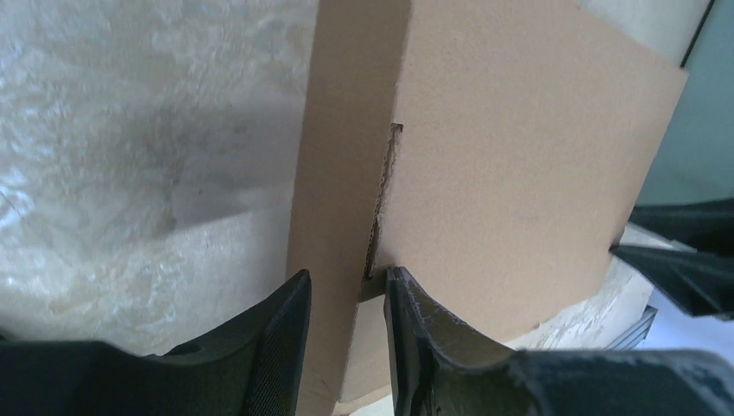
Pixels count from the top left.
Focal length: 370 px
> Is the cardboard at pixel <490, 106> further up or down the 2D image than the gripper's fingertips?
Up
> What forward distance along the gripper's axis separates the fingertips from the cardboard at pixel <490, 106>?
Approximately 0.05 m
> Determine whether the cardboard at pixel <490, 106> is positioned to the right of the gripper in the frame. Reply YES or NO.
YES
